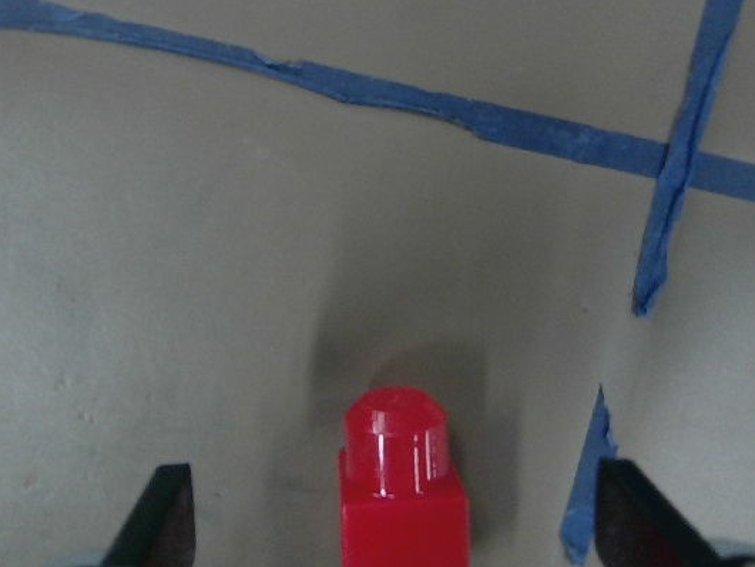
[INFO] gripper move toward the red block near (403, 495): right 0.3 centimeters; down 0.4 centimeters; back 0.1 centimeters
